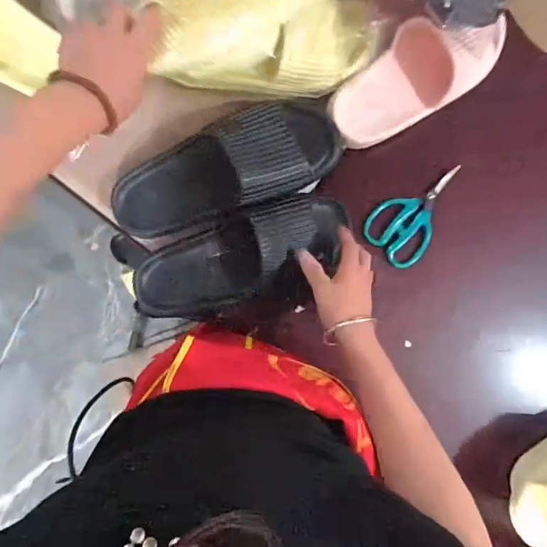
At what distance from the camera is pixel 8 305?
1233 mm

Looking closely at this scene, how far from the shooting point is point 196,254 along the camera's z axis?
488 millimetres

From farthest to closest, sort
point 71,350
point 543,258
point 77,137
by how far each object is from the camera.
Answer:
point 71,350 > point 543,258 > point 77,137

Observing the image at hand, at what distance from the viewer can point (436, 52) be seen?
0.453 meters

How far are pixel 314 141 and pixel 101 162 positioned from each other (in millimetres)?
261

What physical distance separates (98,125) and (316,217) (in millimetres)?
252

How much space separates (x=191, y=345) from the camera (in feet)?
1.296

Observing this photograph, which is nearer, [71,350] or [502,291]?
[502,291]

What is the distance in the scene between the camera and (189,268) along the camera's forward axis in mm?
489

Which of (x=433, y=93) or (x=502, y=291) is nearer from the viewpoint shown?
(x=433, y=93)

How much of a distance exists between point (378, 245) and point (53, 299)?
3.427 feet

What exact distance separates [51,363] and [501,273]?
130.1 centimetres

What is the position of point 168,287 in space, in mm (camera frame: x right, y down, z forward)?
(-128, 17, 489)

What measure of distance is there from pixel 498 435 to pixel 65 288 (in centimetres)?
116.1

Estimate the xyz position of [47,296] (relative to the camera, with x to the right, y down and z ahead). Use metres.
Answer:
(-0.666, 0.068, 1.198)

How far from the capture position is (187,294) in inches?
19.31

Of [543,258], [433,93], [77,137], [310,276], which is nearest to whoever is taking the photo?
[77,137]

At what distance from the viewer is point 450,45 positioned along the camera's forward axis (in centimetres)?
43.9

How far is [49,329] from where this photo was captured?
1.203 metres

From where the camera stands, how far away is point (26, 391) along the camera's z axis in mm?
1173

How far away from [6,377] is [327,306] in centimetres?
114.3

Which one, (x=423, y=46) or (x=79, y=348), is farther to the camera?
(x=79, y=348)

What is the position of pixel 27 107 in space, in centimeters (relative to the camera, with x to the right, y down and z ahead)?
(-19.0, -12.8, 31.4)
